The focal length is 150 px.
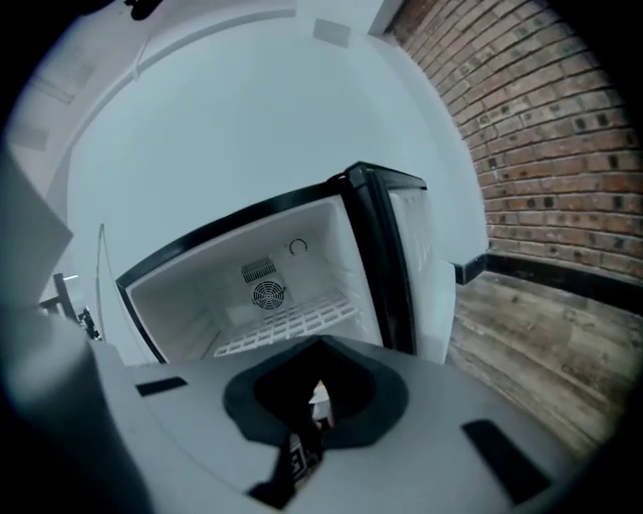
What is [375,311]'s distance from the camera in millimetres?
230

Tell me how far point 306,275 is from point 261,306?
15.3cm

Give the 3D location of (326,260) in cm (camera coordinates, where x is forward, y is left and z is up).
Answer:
(39.6, -0.1, -0.4)

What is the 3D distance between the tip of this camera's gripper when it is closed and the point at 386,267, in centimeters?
12.0

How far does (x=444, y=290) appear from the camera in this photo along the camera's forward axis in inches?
17.27

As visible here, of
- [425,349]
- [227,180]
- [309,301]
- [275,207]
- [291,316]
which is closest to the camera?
[275,207]

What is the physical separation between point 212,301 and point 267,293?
0.16 m

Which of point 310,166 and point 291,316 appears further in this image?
point 310,166

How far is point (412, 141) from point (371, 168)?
648 millimetres

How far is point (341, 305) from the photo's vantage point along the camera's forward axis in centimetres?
31.5

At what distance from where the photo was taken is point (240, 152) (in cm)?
47.1

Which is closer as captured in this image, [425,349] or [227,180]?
[425,349]

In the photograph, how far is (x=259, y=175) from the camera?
19.70 inches

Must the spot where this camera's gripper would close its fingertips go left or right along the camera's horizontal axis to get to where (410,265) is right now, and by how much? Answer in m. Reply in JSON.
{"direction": "right", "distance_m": 0.119}

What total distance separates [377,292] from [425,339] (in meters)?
0.13

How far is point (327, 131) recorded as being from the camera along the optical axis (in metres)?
0.52

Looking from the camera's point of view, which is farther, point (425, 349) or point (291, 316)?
point (291, 316)

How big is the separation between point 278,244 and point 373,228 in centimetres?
27.7

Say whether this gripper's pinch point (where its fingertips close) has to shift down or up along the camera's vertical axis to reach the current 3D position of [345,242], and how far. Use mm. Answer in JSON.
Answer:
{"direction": "up", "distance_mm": 77}

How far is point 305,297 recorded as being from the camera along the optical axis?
411 mm

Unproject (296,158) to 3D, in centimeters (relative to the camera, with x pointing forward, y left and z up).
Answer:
(51.8, 11.1, 38.9)

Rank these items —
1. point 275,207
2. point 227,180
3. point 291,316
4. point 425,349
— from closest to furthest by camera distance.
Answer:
point 275,207
point 425,349
point 291,316
point 227,180

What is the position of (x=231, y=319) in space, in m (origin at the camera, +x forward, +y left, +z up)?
(0.374, 0.266, -0.172)

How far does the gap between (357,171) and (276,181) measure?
46.3 centimetres

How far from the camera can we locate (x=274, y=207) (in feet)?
0.56

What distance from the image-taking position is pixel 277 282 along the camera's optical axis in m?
0.39

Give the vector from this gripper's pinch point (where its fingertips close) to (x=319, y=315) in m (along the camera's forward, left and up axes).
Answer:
(0.199, 0.005, -0.065)
